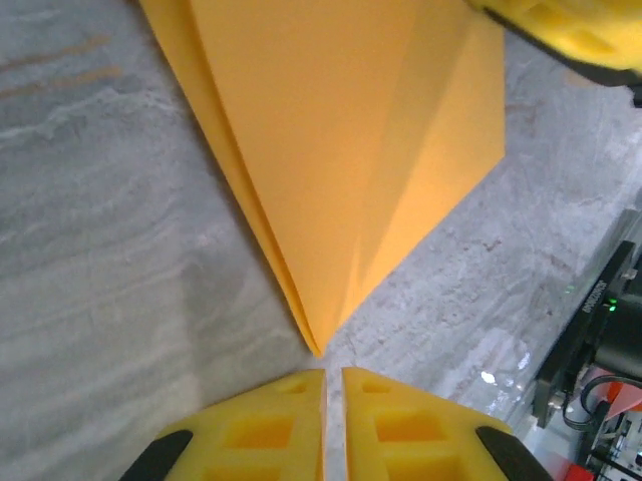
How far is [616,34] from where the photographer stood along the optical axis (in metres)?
0.075

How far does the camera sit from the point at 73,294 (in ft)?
0.178

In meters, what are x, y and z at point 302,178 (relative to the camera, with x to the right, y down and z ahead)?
(-0.005, -0.012, 0.076)

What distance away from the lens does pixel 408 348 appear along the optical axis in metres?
0.128

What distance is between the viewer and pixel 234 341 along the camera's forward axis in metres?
0.077

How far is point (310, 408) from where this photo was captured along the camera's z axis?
0.070 m

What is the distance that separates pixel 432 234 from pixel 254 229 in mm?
64

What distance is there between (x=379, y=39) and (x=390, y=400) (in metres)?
0.071

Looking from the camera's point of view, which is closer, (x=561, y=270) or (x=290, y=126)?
(x=290, y=126)

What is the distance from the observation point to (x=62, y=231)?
0.168 feet

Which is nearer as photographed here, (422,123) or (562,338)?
(422,123)

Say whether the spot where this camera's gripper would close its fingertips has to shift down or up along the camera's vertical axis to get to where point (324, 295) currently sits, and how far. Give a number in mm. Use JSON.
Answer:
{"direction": "up", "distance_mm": 23}

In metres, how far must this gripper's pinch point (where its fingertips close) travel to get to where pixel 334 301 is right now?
0.021

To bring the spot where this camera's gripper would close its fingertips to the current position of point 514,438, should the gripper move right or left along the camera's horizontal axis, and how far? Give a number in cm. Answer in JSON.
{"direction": "right", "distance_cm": 2.8}

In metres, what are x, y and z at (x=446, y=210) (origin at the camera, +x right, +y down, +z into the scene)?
(0.037, -0.009, 0.119)

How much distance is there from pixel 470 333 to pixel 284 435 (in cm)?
11.4

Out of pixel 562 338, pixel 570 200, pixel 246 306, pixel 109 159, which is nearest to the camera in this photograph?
pixel 109 159

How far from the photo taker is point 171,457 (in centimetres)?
5.7

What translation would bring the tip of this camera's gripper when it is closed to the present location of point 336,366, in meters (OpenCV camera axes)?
(0.001, -0.002, 0.010)

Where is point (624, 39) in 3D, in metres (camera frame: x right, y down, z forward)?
(0.057, -0.039, 0.075)

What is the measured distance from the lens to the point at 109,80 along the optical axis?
50 mm

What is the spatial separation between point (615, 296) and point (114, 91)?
0.398m

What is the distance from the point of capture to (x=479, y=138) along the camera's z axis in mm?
121

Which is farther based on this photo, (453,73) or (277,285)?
(453,73)

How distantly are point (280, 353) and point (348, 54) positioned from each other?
0.064 metres

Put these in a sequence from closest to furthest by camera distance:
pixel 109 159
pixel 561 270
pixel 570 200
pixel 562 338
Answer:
pixel 109 159 < pixel 570 200 < pixel 561 270 < pixel 562 338

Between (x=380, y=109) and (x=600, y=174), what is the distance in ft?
0.719
